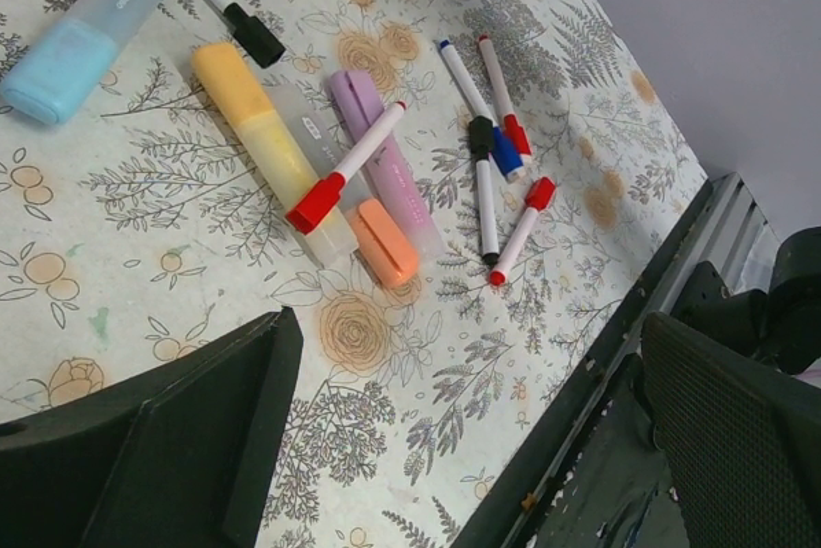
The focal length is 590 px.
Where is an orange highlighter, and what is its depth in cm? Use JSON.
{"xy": [385, 245], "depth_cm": 29.8}
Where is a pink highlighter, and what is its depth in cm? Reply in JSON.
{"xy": [353, 87], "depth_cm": 32.6}
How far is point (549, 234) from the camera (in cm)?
42.2
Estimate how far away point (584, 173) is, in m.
0.484
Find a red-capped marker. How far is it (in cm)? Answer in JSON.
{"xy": [538, 199], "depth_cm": 41.2}
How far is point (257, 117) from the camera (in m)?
0.276
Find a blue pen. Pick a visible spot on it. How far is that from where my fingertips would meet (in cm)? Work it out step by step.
Where the fingertips would meet: at (466, 318), depth ≈ 14.9 cm
Blue pen: at (507, 158), depth ≈ 40.7 cm
Forward = object depth - fingertip depth = 40.7 - 14.9 = 25.8 cm
Right of the fingertips ≈ 2.4 cm
Down from the fingertips ≈ -7.7 cm
Total distance = √(forward² + right² + down²) = √(25.8² + 2.4² + (-7.7)²) = 27.0 cm
